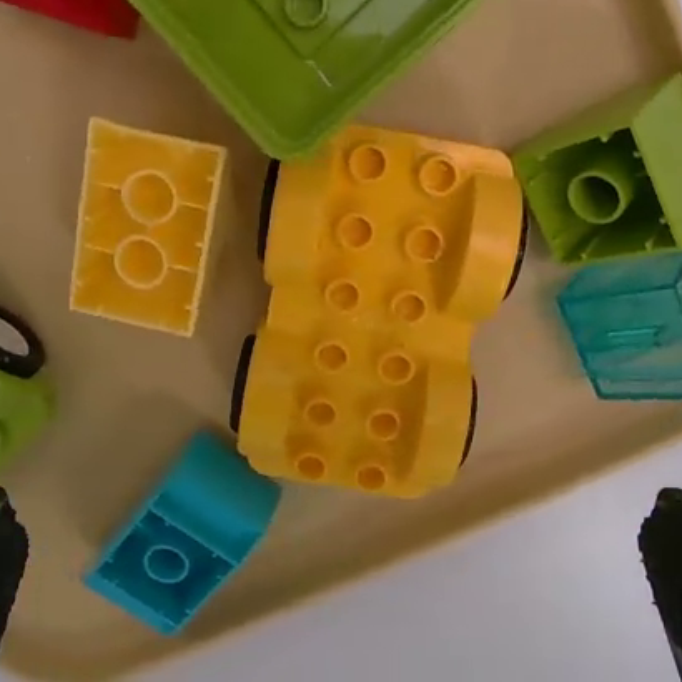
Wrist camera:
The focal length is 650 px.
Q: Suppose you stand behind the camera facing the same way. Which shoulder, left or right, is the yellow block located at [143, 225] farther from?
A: Right
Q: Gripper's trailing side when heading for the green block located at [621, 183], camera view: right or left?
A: Left
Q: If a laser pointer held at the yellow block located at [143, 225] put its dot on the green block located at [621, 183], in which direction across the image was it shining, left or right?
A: Right
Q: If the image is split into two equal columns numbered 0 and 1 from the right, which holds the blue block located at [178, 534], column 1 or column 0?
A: Column 1
